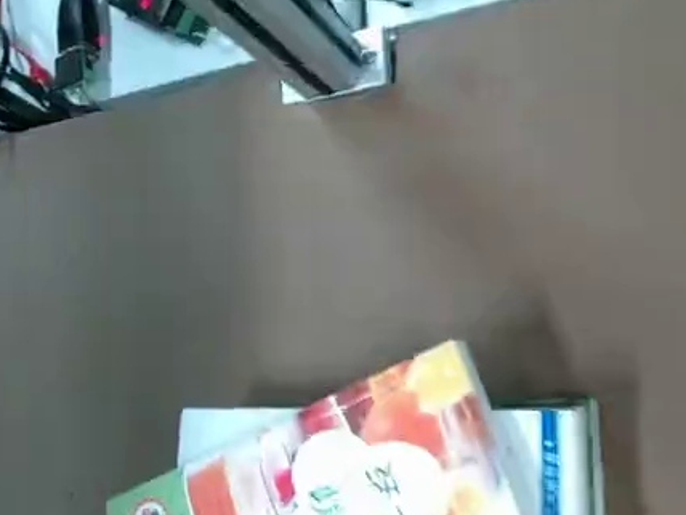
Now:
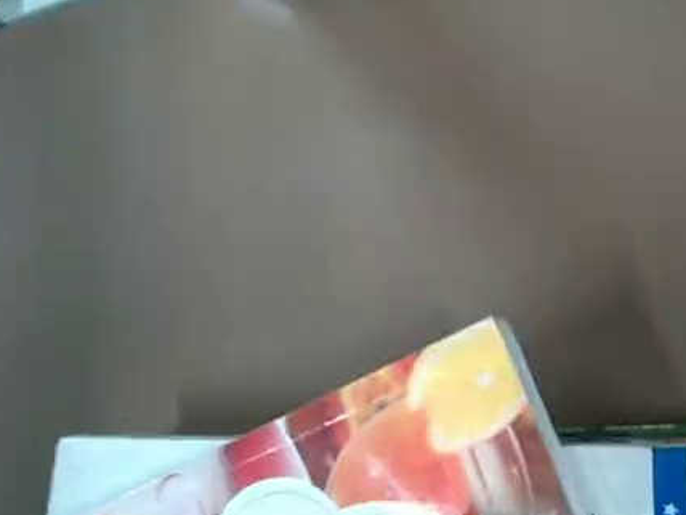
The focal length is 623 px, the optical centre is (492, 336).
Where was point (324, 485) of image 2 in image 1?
[359, 433]
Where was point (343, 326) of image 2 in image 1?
[361, 336]
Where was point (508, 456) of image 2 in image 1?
[462, 415]
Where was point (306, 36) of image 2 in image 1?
[332, 136]
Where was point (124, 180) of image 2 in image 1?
[201, 231]
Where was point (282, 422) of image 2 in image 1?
[334, 398]
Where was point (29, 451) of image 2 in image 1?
[139, 420]
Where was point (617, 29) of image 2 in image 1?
[537, 148]
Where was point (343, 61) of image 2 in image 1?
[358, 156]
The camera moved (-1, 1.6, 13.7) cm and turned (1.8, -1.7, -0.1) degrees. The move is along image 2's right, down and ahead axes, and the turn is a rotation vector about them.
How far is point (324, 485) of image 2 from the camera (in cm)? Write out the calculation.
Same point in image 1: (359, 433)
Lens distortion: small
Corrected for the turn = (359, 433) rotated by (-1.8, 1.7, 0.1) degrees = (377, 452)
Parallax in x = 377 - 324 = 53 px
Pixels from centre = 377 - 492 = -115 px
Depth = (focal length * move right - pixels from centre * move ahead) / parallax = (623 * (-1) - (-115) * 13.7) / 53 = (-623 - (-1575.5)) / 53 = 952.5 / 53 = 18.0 cm
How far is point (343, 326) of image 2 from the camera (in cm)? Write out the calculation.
Same point in image 1: (361, 336)
Lens distortion: small
Corrected for the turn = (361, 336) rotated by (-1.8, 1.7, 0.1) degrees = (380, 355)
Parallax in x = 380 - 343 = 37 px
Pixels from centre = 380 - 492 = -112 px
Depth = (focal length * move right - pixels from centre * move ahead) / parallax = (623 * (-1) - (-112) * 13.7) / 37 = (-623 - (-1534.4)) / 37 = 911.4 / 37 = 24.6 cm
